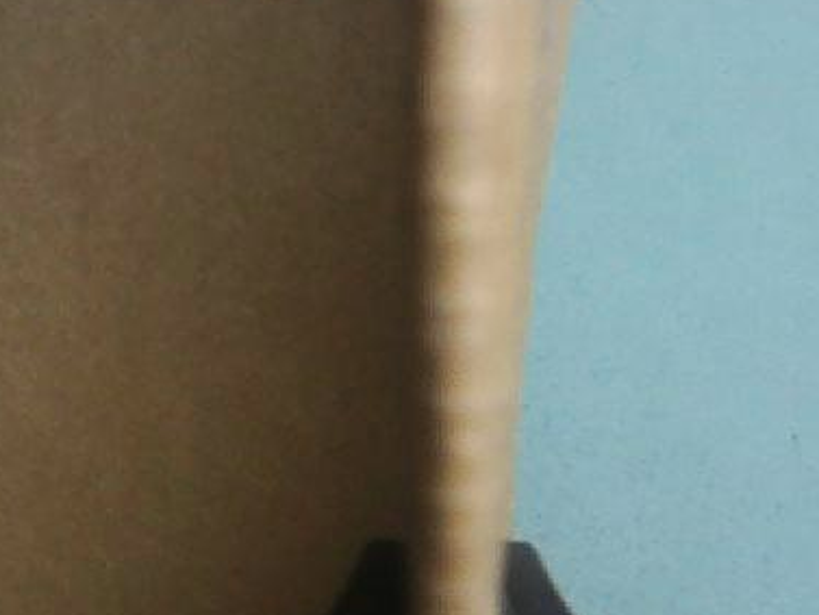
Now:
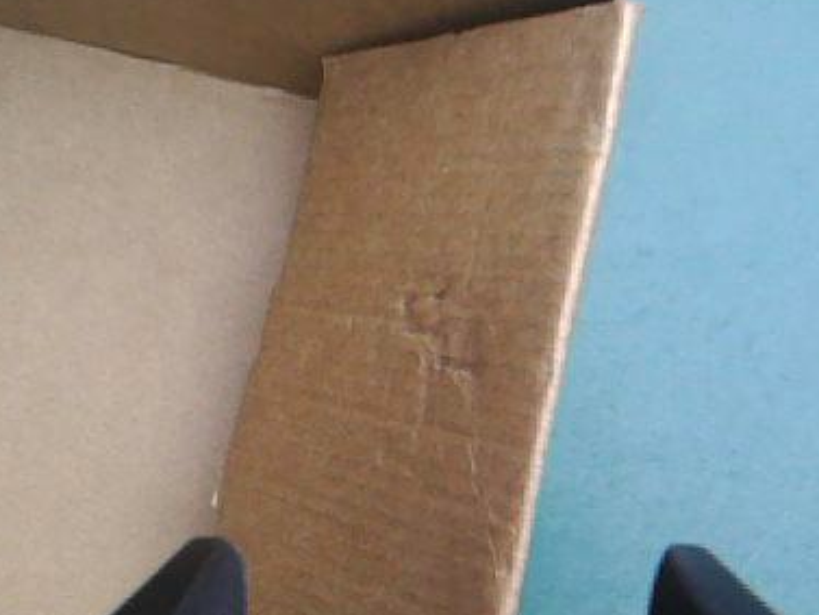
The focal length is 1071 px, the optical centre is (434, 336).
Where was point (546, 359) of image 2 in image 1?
moved
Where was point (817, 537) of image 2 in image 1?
[618, 586]
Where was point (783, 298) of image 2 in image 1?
[576, 382]
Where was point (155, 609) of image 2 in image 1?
on the gripper
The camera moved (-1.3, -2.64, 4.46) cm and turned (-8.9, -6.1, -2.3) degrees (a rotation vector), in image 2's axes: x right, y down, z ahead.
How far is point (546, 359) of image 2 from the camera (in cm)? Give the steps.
In image 1: it moved, so can't triangulate
Estimated depth ≈ 18.7 cm
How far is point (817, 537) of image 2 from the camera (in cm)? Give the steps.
In image 1: (618, 586)
Lens distortion: small
Corrected for the turn = (618, 586) rotated by (8.9, 6.1, 2.3) degrees = (725, 428)
Disparity in y = 428 - 537 = -109 px
Pixels from centre = 428 - 336 = 92 px
Depth = (focal length · move down - pixels from centre · move ahead) / disparity = (1071 · (-2.64) - 92 · 4.46) / (-109) = (-2827.44 - 410.32) / (-109) = -3237.76 / (-109) = 29.7 cm
